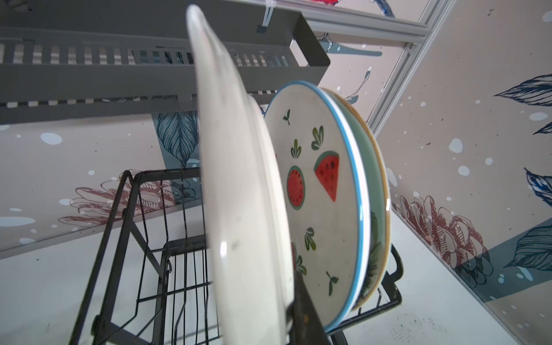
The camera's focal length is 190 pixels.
What margin of depth does the surface at (446, 171) have over the surface at (268, 80)? I need it in mm.
274
240 millimetres: is the surface at (405, 14) farther than that from the camera? True or false?
True.
Give an estimate of the distance between the surface at (263, 301) and the surface at (310, 180). I need it in mm.
103
Check: the surface at (263, 301) nearer than 30 millimetres to camera? True or false?
False.
how far is it the surface at (486, 199) to the surface at (446, 171)
I need it in mm.
96
Is the surface at (449, 104) nearer the camera than the surface at (310, 180) is? True or false?
False.
What distance separates the surface at (449, 104) from the surface at (405, 14)? I need it in mm.
234
How far off is the surface at (486, 199) from whoever took this picture? I need it in mm.
459
